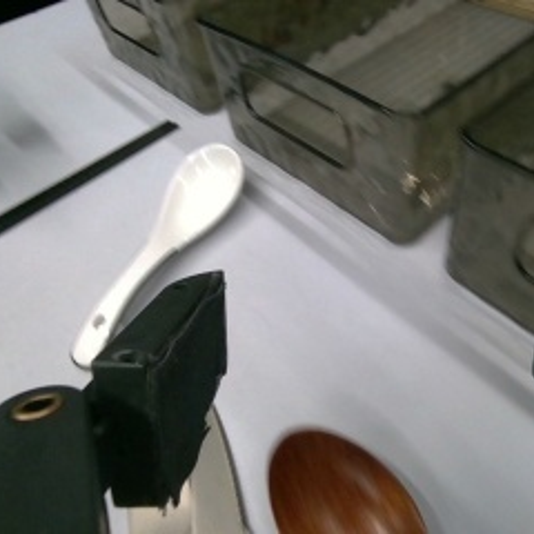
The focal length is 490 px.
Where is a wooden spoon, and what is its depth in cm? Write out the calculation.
Pixel: (339, 495)
Edges: (270, 481), (399, 481)
Size in the image = 399 − 270 = 129 px
True size ≈ 4.4 cm
Distance = focal length × true size ÷ size in the image = 490 × 4.4 ÷ 129 = 16.7 cm
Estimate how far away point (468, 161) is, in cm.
17.2
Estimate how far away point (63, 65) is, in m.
0.402
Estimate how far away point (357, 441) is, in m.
0.184
